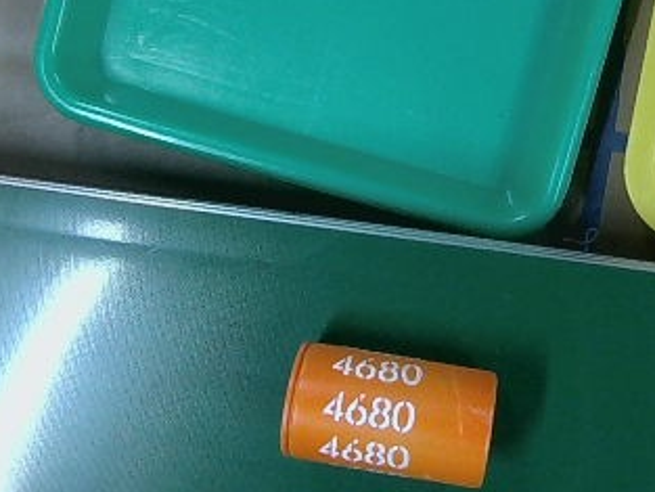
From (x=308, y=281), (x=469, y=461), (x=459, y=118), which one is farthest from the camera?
(x=459, y=118)

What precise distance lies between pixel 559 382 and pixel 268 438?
0.413 feet

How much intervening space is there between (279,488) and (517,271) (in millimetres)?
139

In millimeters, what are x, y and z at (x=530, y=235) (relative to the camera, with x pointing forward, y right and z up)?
(463, 98, 5)

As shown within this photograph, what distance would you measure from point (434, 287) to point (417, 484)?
8.5 cm

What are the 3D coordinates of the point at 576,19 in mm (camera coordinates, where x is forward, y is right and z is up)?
(433, 114, 104)

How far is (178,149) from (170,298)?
7.7cm

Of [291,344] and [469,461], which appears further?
[291,344]

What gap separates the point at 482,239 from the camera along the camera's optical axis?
40.9 cm

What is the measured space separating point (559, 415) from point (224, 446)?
5.63 inches

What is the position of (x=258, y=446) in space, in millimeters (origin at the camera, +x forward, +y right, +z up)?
(427, -29, -85)

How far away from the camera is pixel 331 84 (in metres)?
0.47

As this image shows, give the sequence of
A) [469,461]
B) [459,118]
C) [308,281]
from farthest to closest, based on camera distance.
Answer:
[459,118]
[308,281]
[469,461]

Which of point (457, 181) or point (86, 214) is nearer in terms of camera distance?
point (86, 214)

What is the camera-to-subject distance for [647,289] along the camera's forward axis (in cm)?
39.0

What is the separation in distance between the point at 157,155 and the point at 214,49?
0.06 meters

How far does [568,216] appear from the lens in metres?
0.46

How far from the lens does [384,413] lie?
38.4 cm

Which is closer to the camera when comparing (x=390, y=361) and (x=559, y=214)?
(x=390, y=361)

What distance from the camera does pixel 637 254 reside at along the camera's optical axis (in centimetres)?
45.7

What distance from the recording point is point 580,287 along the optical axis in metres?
0.40

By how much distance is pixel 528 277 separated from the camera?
398 millimetres

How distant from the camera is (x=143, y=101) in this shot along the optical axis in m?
0.47
